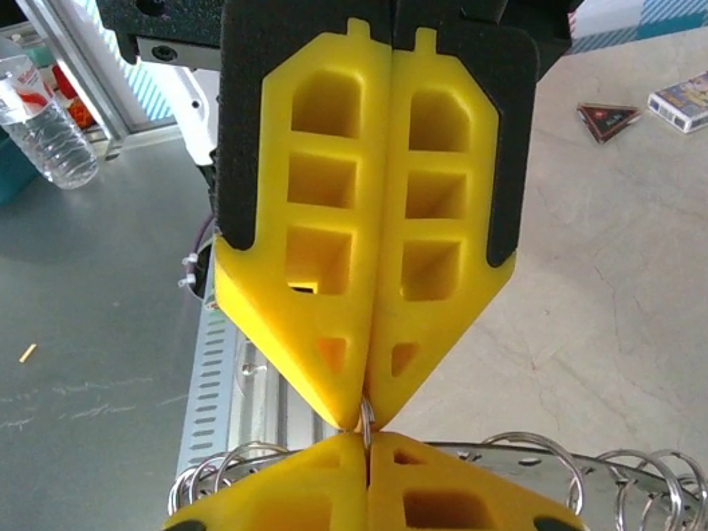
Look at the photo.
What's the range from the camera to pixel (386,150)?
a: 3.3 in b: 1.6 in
a
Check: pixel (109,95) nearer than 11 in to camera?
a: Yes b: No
b
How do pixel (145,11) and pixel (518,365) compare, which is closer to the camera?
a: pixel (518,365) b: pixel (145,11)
b
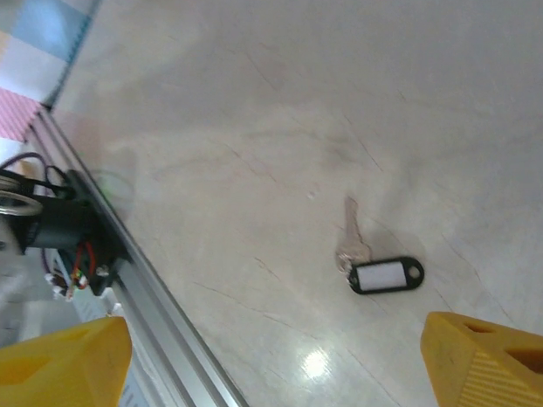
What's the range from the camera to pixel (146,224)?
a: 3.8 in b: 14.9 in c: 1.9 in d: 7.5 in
b
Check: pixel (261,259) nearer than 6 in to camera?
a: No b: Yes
a
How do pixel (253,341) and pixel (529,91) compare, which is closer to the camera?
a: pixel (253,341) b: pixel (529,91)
b
